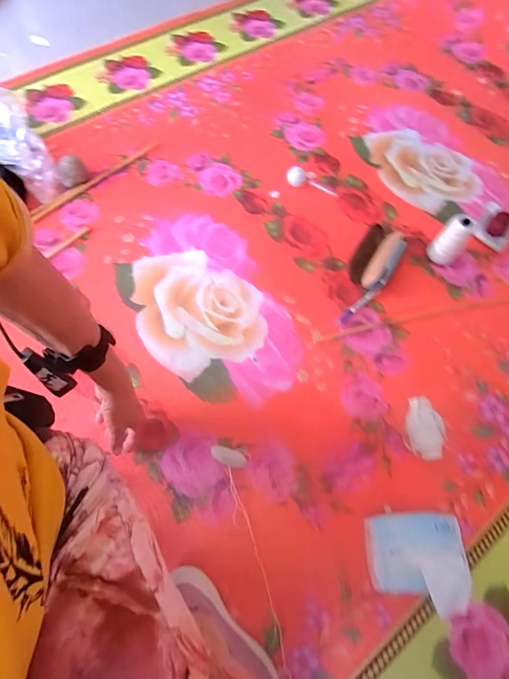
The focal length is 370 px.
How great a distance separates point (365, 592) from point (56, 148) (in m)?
1.118

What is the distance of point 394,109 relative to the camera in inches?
40.05

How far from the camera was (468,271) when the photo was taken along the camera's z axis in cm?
81.2

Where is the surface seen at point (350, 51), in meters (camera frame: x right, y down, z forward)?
(0.298, -0.896, 1.142)

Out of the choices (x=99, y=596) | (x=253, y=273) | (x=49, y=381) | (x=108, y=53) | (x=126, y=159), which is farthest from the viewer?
(x=108, y=53)

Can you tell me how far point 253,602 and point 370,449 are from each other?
301mm

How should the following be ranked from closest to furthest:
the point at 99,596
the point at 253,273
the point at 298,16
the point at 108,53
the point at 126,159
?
the point at 99,596 → the point at 253,273 → the point at 126,159 → the point at 108,53 → the point at 298,16

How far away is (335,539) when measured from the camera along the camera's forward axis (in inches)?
22.41

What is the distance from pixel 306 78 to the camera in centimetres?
107.5

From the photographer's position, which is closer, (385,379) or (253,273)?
(385,379)

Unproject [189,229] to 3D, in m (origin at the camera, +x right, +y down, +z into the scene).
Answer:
(-0.146, -0.246, 0.821)

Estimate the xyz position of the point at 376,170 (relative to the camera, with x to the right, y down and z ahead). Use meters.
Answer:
(0.310, -0.429, 0.932)

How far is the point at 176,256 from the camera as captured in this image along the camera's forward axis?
2.594 ft

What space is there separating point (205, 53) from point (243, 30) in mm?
197

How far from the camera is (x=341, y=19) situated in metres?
1.234

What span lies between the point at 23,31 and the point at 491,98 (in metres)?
1.879

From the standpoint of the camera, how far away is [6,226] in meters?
0.206

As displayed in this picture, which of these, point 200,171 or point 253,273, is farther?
point 200,171

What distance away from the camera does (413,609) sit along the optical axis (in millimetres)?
550

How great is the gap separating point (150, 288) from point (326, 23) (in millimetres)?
1137

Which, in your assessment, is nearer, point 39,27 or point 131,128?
point 131,128

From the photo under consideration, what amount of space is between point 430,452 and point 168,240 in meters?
0.661

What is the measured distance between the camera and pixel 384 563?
0.535 m
